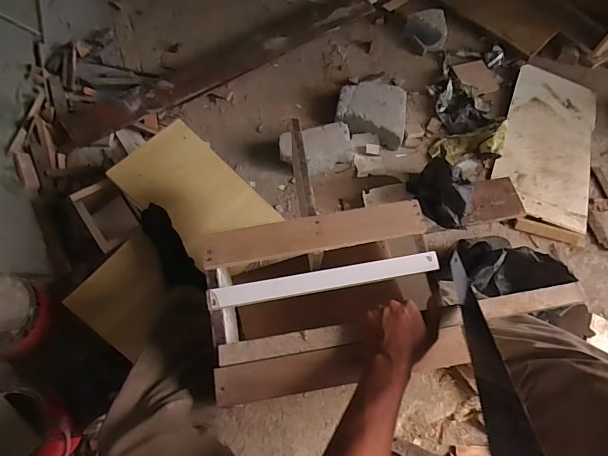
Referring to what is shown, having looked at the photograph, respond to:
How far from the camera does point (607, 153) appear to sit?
115.8cm

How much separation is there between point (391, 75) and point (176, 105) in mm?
680

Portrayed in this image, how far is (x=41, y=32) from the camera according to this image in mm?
1275

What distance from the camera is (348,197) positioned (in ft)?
3.447

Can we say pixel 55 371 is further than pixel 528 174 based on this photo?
No

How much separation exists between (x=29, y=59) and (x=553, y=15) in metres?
1.733

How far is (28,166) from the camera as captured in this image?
3.261 feet

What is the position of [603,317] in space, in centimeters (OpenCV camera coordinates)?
(74.7, 22.3, 96.2)

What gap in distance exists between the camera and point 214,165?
3.192 ft

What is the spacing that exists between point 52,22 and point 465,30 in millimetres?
1417

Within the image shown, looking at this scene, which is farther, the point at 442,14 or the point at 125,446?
the point at 442,14

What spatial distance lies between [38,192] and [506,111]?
4.386ft

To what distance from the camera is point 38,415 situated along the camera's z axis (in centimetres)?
67.9

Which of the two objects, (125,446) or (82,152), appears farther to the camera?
(82,152)

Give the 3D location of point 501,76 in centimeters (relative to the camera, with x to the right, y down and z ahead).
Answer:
(64.6, -49.4, 126.3)

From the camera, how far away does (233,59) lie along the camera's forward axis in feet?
4.063

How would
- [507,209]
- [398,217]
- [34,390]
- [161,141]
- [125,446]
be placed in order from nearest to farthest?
[125,446]
[398,217]
[34,390]
[161,141]
[507,209]

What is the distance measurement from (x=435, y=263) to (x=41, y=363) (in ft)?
2.461

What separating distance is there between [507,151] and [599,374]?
0.783 metres

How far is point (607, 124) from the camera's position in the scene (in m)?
1.195

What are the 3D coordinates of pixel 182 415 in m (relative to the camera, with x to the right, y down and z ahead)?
(-0.153, 0.235, 0.486)

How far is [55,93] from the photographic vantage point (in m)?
1.165

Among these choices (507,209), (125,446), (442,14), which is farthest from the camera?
(442,14)
